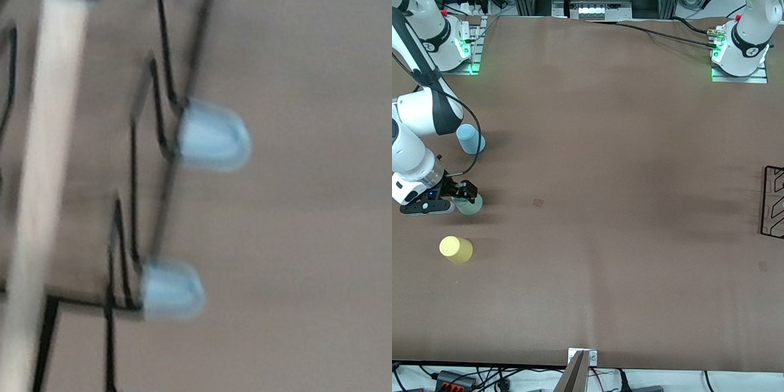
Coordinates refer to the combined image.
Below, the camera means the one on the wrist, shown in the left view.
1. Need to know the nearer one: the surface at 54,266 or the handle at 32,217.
The closer one is the handle at 32,217.
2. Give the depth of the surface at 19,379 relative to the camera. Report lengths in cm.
It's roughly 25.4 cm from the lens.
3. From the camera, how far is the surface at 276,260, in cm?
44.1 cm from the camera.
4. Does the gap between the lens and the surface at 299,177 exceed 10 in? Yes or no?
Yes.
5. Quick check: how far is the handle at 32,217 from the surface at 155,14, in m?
The distance is about 0.185 m.
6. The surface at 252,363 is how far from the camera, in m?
Looks like 0.477 m.
